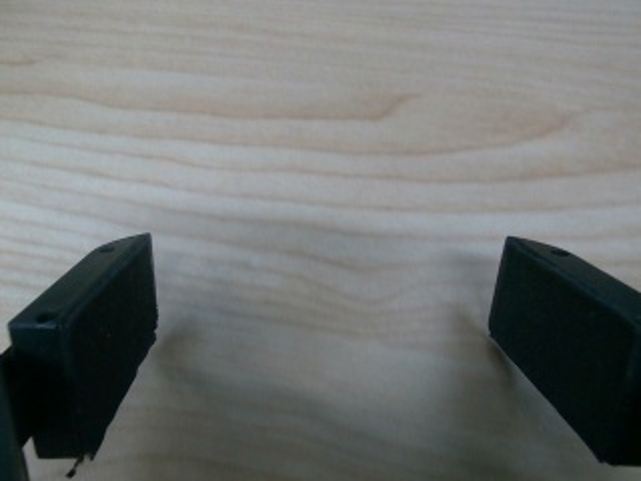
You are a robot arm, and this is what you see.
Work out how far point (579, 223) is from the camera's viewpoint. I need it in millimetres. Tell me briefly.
128 mm, roughly.

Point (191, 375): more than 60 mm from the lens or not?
yes

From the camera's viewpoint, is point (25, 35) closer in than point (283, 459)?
no

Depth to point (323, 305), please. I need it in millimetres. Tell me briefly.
Estimated at 111 mm.

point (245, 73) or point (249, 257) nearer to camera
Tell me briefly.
Point (249, 257) is closer.

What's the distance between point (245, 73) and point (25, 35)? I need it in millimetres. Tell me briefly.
Approximately 90 mm.

